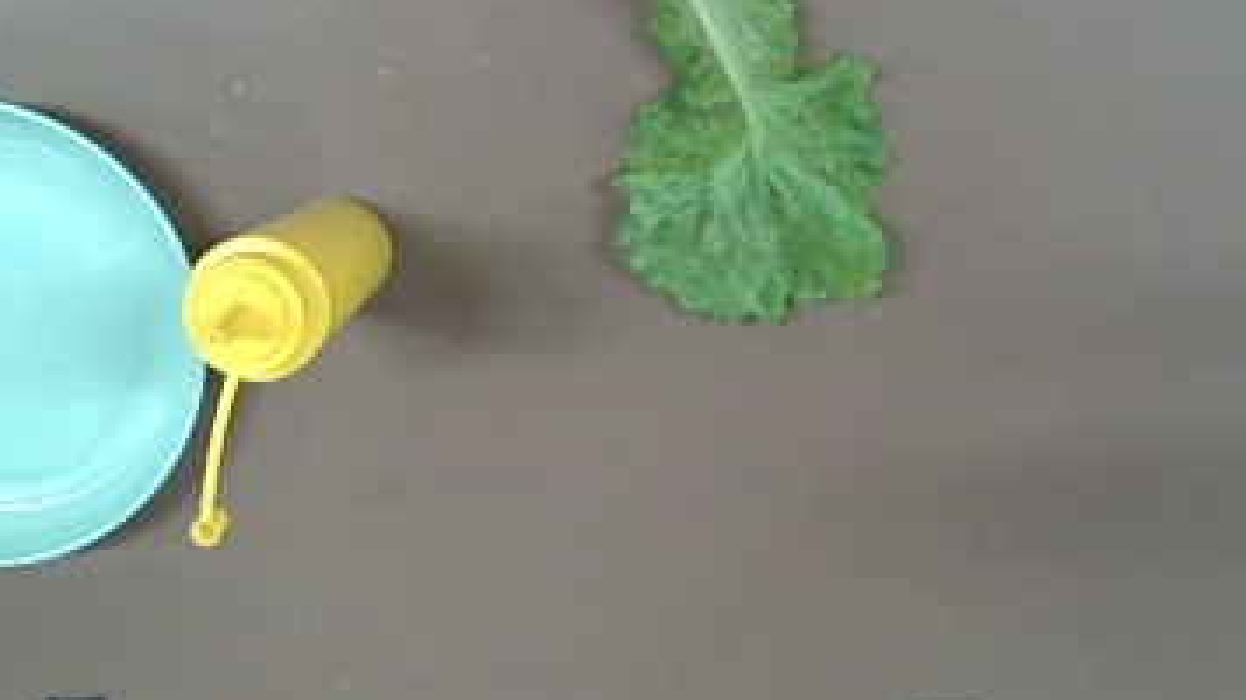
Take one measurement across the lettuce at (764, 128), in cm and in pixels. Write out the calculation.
Actual size ≈ 10.4 cm
Edges: (634, 115), (885, 140)
Size in the image = √((885 - 634)² + (140 - 115)²) = 252 px
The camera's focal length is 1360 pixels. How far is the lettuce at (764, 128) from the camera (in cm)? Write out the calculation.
Distance = focal length · actual size / size in the image = 1360 · 10.4 / 252 = 56.1 cm
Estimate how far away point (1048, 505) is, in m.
0.586
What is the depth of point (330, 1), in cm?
55.7
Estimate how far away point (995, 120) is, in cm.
56.2
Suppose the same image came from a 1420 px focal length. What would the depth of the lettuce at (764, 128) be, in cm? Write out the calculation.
Distance = focal length · actual size / size in the image = 1420 · 10.4 / 252 = 58.6 cm
